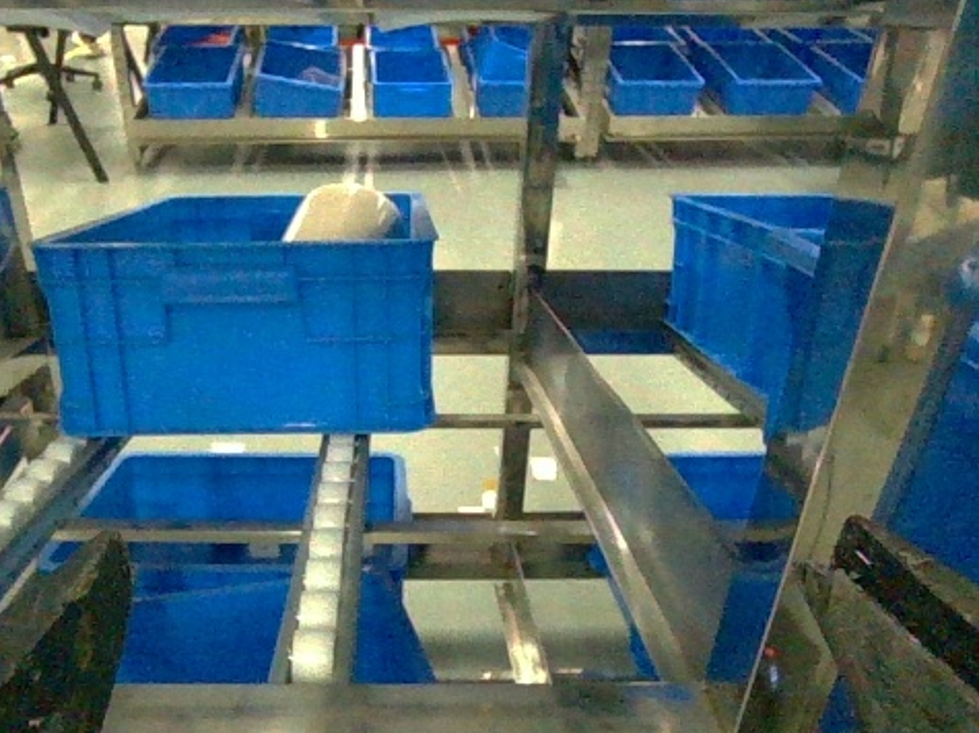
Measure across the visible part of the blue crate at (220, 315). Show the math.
True span: about 30.3 cm
Opposite edges: (51, 318), (432, 312)
Apparent span = sqrt((432 - 51)^2 + (318 - 312)^2) = 381 px
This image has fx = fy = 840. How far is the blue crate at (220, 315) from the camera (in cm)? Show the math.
Depth = focal length * true span / apparent span = 840 * 30.3 / 381 = 66.8 cm
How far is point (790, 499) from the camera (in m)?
0.321
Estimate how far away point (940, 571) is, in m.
0.085
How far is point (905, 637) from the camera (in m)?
0.087
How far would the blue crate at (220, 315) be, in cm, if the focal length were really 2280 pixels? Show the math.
Depth = focal length * true span / apparent span = 2280 * 30.3 / 381 = 181.3 cm
